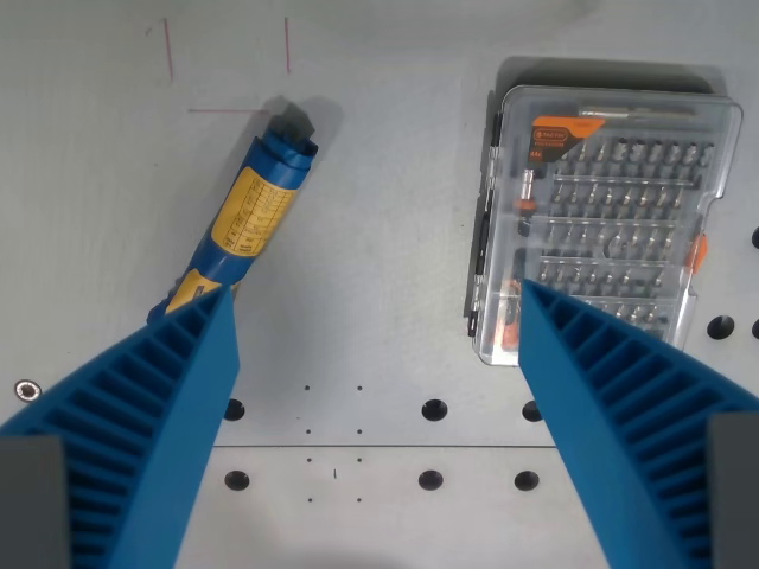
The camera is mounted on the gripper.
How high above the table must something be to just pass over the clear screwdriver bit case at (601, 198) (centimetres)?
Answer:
1.8
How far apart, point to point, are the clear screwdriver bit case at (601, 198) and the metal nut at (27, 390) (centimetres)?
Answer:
39.5
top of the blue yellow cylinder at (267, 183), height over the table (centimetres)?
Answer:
3.6
